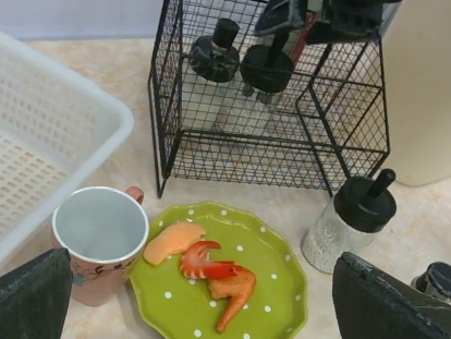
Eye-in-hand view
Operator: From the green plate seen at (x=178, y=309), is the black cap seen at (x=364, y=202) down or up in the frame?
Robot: up
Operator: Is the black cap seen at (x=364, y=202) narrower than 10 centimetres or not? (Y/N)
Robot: Y
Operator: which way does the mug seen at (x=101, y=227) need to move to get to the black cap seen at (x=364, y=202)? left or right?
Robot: right
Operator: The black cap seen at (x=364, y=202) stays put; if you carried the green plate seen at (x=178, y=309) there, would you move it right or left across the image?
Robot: right
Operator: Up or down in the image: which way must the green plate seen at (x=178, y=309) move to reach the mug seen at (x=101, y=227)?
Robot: up
